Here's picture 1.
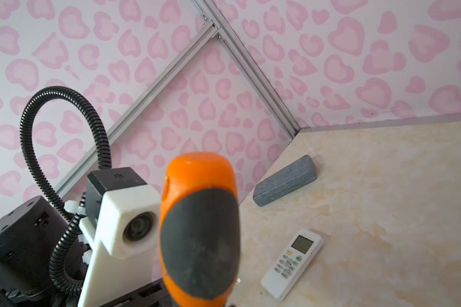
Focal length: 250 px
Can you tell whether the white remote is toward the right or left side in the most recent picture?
right
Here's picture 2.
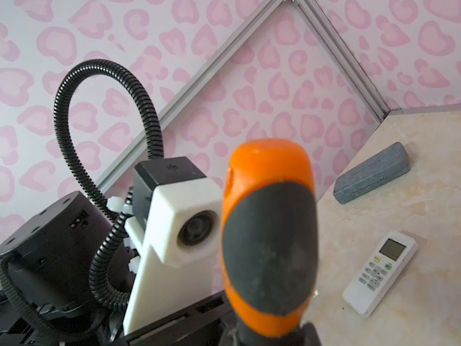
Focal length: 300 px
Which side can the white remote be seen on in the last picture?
right
